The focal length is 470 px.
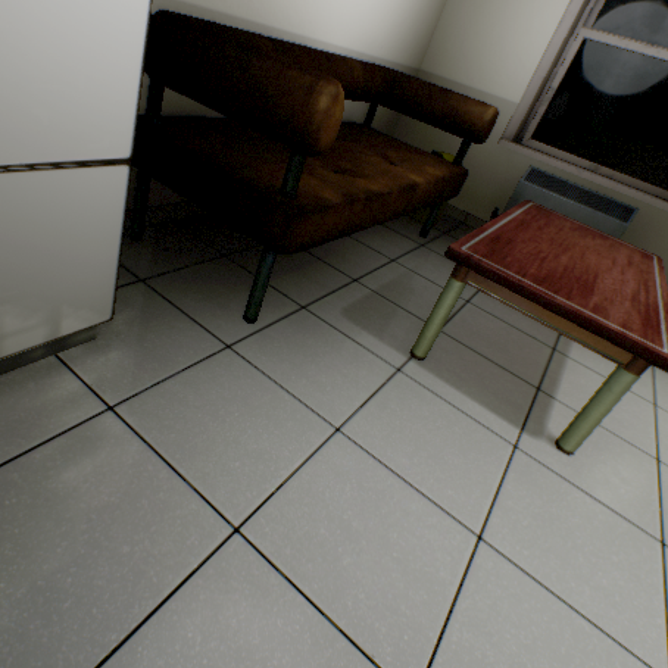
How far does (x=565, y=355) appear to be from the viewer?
8.65ft

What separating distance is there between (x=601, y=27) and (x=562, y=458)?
3.19 m

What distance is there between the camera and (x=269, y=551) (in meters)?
1.18

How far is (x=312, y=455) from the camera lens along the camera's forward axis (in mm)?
1464

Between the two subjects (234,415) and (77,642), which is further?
(234,415)

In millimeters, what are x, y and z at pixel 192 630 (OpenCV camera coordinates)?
(-293, 593, 990)

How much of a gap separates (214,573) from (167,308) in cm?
101

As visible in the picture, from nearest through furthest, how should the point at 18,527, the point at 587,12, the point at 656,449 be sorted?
the point at 18,527 < the point at 656,449 < the point at 587,12

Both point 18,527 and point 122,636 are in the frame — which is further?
point 18,527

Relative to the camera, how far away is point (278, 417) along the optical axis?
1.54 m

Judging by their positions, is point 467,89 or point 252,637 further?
point 467,89

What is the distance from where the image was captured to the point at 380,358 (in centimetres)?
201

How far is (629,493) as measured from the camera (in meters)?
1.86

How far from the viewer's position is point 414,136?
405cm

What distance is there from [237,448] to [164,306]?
70 cm

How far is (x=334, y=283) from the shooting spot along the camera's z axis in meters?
2.42

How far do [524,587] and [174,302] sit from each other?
1459mm

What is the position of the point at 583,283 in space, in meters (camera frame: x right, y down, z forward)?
(0.98, -0.21, 1.95)

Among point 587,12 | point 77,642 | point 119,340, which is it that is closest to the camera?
point 77,642

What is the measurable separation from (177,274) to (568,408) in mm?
1810

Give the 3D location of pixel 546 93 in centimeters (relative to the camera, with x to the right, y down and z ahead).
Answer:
(160, -184, 357)

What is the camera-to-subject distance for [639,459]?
81.3 inches

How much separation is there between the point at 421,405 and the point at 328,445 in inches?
19.1
